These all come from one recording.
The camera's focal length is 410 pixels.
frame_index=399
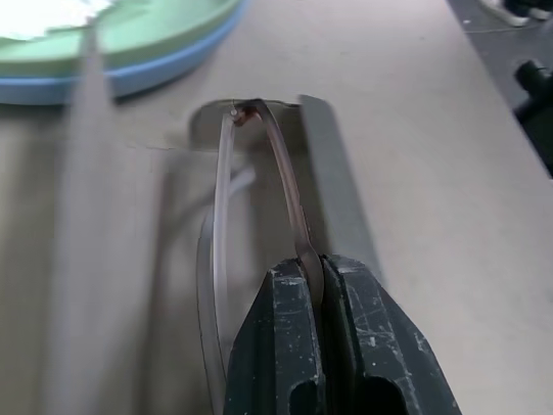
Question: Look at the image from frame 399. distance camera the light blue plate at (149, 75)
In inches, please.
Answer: Around 6.3 in

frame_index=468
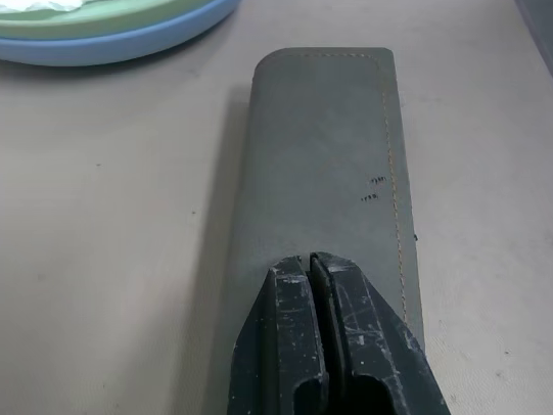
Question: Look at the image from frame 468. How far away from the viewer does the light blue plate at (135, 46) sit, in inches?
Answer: Around 6.7 in

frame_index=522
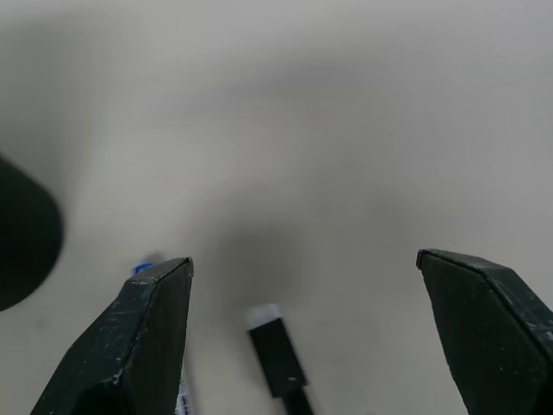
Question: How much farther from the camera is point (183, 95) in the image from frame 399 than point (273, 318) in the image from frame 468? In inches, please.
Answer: 4.2 in

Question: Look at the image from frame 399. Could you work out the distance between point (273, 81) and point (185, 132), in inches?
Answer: Around 2.1 in

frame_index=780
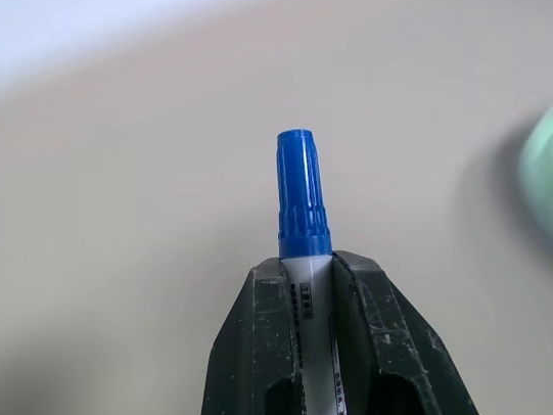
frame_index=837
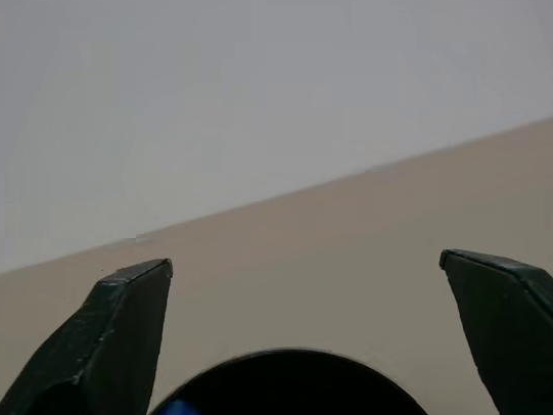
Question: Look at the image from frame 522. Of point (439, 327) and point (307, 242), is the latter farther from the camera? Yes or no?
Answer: Yes

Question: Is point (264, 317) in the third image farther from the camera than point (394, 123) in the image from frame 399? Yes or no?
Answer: No

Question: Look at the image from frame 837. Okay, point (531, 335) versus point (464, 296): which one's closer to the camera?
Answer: Point (531, 335)

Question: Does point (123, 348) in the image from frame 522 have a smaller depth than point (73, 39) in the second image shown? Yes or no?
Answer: Yes

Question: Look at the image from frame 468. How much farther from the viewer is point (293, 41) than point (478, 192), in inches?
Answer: Around 1.6 in

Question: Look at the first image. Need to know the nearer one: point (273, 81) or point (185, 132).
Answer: Point (185, 132)

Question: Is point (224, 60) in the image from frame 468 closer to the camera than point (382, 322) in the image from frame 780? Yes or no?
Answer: No

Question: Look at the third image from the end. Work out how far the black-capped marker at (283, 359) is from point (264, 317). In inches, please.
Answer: Around 0.6 in

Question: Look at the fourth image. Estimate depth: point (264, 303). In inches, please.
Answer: Around 2.9 in

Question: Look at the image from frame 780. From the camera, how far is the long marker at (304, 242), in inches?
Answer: Around 3.9 in

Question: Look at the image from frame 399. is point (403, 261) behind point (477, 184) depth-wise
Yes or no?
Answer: No

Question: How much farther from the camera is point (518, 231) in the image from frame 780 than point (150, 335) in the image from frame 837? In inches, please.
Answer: 6.4 in

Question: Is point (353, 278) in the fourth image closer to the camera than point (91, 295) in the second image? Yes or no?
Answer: Yes

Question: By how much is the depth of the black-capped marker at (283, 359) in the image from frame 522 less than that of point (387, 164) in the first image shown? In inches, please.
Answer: 1.6 in

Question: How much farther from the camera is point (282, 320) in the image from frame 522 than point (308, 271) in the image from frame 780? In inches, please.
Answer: 1.8 in

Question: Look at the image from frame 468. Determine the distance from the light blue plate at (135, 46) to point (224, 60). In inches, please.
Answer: Around 1.6 in

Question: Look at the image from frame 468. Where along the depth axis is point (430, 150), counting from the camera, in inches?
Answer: Around 6.5 in

